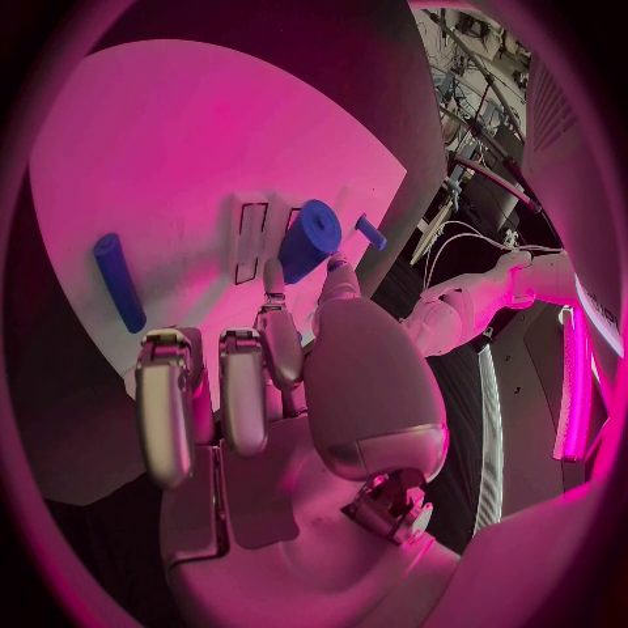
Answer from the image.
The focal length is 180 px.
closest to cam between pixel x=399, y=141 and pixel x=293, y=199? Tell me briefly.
Pixel x=293, y=199 is nearer the lens.

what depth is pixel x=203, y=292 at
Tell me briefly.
Close to 12.3 cm.

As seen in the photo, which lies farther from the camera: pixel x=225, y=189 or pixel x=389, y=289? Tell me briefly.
Pixel x=389, y=289 is more distant.

